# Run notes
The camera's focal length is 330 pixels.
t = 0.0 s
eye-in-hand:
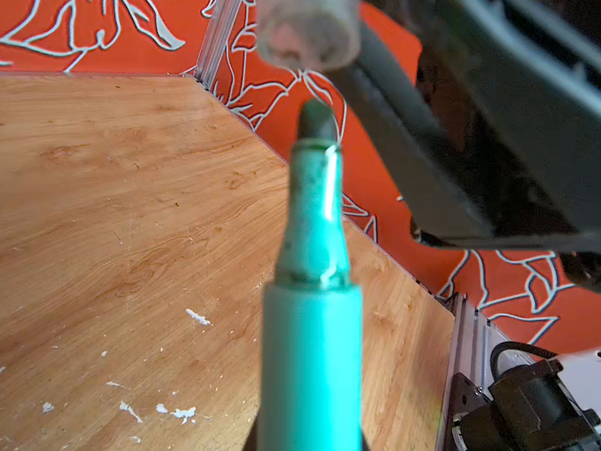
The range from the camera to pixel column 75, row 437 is twenty-four centimetres.
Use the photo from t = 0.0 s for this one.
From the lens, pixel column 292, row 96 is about seventy-two centimetres away.
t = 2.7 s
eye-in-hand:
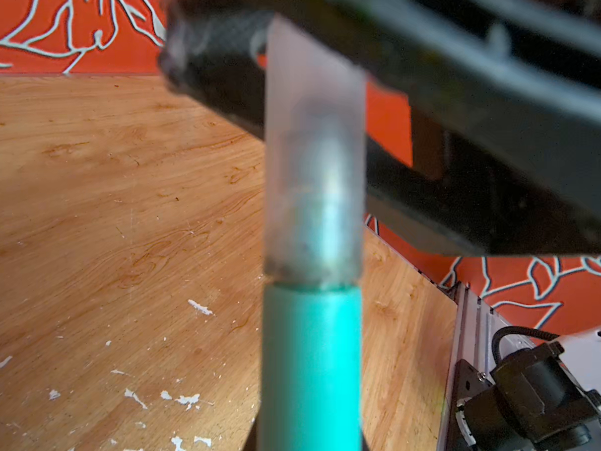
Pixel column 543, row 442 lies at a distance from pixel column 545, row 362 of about seven centimetres.
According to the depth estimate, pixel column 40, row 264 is thirty-one centimetres from the camera.
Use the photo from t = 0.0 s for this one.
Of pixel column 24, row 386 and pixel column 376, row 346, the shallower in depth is pixel column 24, row 386.
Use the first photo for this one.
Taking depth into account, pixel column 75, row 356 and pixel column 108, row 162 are twenty-five centimetres apart.
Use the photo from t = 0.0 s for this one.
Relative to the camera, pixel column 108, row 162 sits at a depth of forty-three centimetres.
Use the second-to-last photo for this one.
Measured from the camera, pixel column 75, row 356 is twenty-seven centimetres away.
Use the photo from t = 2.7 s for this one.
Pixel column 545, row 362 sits thirty-five centimetres from the camera.
